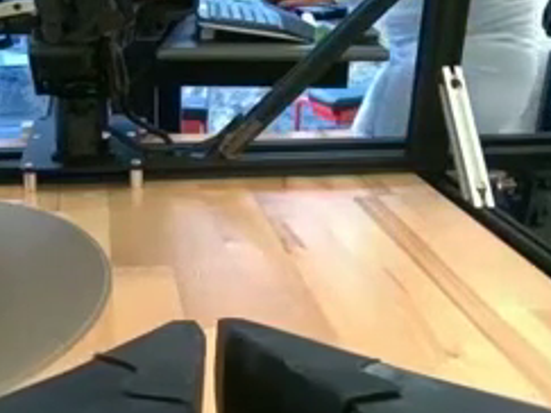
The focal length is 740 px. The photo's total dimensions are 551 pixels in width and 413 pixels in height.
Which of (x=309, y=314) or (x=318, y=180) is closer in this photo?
(x=309, y=314)

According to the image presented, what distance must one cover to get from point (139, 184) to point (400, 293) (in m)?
0.31

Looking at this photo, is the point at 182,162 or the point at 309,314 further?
the point at 182,162

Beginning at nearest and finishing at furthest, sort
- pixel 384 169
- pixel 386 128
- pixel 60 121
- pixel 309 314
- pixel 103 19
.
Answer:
pixel 309 314 → pixel 103 19 → pixel 60 121 → pixel 384 169 → pixel 386 128

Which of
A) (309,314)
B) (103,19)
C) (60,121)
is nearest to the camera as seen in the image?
(309,314)

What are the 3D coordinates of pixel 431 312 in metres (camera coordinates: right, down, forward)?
(0.105, 0.074, 0.535)

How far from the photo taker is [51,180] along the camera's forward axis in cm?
73.6

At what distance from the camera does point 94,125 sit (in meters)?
0.74

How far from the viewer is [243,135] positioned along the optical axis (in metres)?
0.78

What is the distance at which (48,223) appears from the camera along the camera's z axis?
636 millimetres

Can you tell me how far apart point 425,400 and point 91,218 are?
61.3 centimetres

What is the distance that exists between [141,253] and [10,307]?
13.2 centimetres

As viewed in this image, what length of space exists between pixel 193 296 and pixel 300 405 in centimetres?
45.9

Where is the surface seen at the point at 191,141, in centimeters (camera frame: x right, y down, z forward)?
(-9.4, -7.0, 80.2)

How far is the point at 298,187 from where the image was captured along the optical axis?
77.3 cm

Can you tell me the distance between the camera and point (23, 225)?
62.7 centimetres

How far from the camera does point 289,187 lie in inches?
30.36

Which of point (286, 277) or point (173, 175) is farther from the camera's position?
point (173, 175)

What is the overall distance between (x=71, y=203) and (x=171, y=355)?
0.64 m

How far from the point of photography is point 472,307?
544 millimetres

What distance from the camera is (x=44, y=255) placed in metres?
0.57

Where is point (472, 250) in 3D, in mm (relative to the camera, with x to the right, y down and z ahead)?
(158, 37, 643)

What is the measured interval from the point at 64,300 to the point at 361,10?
1.357ft
